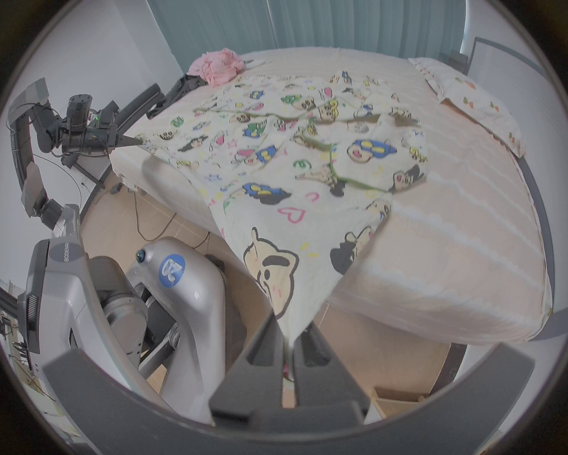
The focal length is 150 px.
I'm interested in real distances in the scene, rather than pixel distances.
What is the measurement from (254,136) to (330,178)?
15.9 cm

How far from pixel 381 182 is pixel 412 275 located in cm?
10.6

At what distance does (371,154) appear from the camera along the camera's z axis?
146 mm

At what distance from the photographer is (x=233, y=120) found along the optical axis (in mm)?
263

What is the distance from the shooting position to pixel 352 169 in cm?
15.1

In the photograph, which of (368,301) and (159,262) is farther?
(159,262)

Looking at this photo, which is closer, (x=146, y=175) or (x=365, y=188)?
(x=365, y=188)

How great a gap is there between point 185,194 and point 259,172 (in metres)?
0.163

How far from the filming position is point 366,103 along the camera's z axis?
21.1 centimetres

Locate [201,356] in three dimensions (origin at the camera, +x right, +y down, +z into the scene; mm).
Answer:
(-189, 295, 260)

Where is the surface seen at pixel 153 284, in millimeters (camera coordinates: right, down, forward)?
(-383, 166, 346)

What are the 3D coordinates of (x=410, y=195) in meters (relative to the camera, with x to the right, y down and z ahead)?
(0.155, -0.039, 0.152)

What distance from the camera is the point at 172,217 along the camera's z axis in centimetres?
77.3

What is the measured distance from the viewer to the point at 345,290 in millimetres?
183

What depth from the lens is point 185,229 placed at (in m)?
0.718

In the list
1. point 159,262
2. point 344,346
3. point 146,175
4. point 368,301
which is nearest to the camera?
point 368,301

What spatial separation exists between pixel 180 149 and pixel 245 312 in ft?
1.731

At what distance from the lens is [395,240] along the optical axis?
0.142 metres

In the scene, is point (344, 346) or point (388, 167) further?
point (344, 346)

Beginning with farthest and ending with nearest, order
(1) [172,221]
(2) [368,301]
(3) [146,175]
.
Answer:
(1) [172,221] → (3) [146,175] → (2) [368,301]

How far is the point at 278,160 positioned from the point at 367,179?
113mm

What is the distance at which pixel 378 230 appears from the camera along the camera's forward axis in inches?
5.86
